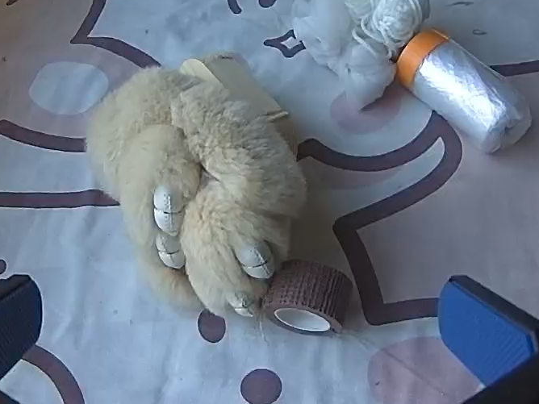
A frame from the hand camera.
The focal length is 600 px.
> Moving from the tape roll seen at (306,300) to the plush toy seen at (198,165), does the horizontal pixel coordinate increase? Return JSON.
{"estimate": "no"}
> For someone standing across from the camera and looking straight back at it, is the plush toy to the right or left of the tape roll? Return JSON.
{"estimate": "right"}
> On a crowded shelf, which would be harder to squeeze into a gap, the plush toy or the tape roll? Return JSON.
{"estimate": "the plush toy"}
